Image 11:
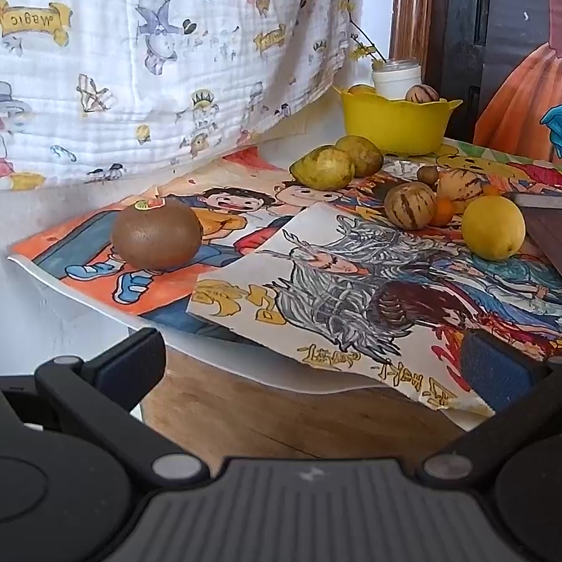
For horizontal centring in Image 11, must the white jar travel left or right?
Left.
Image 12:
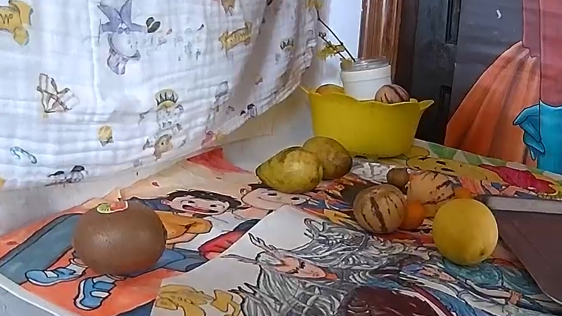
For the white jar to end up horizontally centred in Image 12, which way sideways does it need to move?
Left.
